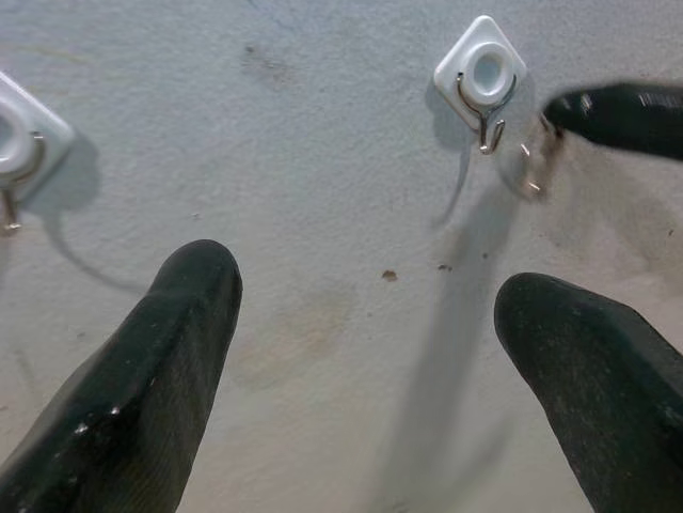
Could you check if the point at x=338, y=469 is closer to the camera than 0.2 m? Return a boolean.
false
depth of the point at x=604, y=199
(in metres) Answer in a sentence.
Judging by eye, the point at x=604, y=199 is 0.265 m from the camera.
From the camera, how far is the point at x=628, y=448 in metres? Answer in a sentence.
The point at x=628, y=448 has a depth from the camera of 0.062 m.
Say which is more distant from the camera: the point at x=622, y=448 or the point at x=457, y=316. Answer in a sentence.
Of the two, the point at x=622, y=448 and the point at x=457, y=316, the farther is the point at x=457, y=316.
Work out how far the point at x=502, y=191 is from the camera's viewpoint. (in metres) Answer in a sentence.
The scene depth at the point at x=502, y=191 is 0.244 m.
